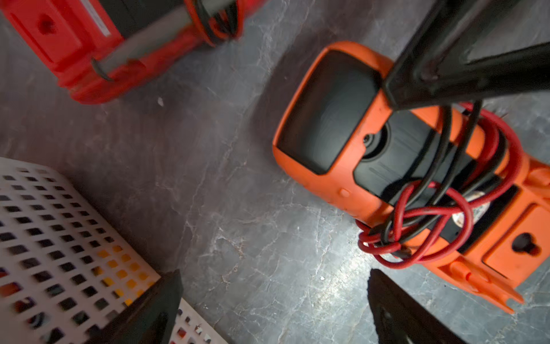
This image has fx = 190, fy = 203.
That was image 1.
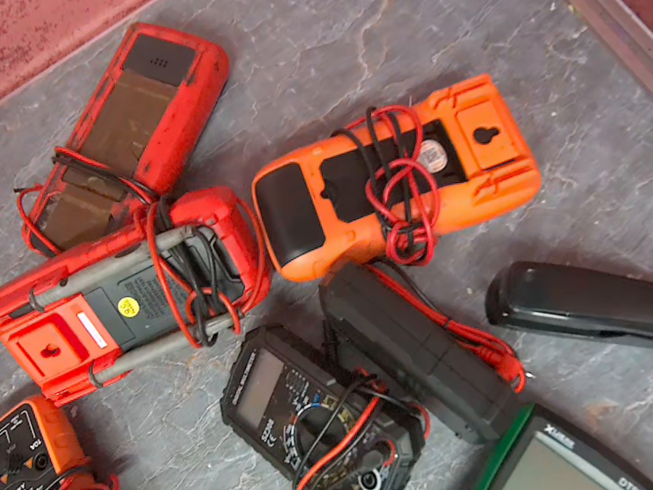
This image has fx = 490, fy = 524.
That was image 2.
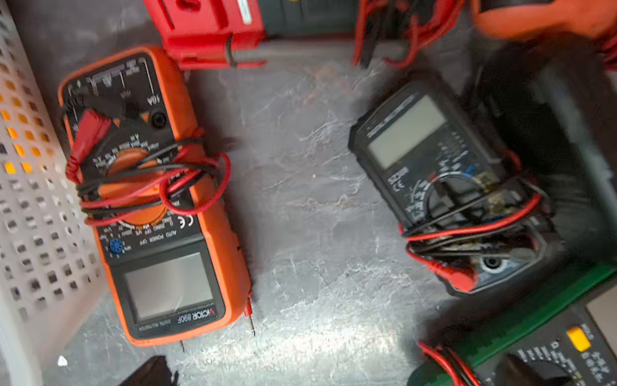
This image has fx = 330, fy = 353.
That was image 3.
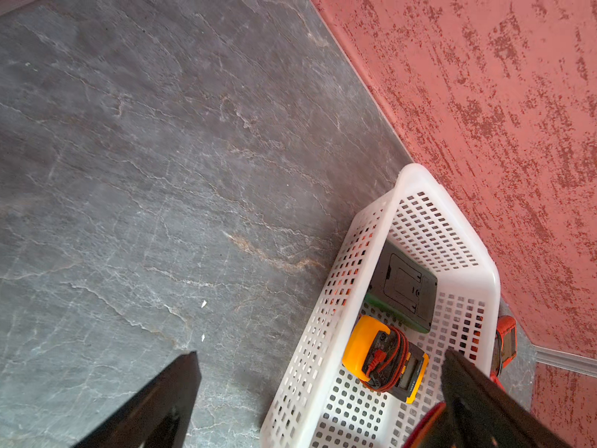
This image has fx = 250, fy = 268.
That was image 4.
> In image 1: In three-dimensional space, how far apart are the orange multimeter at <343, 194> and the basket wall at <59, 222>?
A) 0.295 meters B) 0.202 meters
B
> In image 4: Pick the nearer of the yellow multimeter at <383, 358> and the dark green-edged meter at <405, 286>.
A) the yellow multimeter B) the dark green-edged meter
A
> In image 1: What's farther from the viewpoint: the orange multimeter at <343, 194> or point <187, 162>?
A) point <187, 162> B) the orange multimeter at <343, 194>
A
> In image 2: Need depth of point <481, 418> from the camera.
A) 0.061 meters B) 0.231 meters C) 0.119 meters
B
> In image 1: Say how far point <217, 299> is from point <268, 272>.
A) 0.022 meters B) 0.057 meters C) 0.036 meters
B
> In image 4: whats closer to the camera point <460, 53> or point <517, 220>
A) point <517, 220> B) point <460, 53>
B
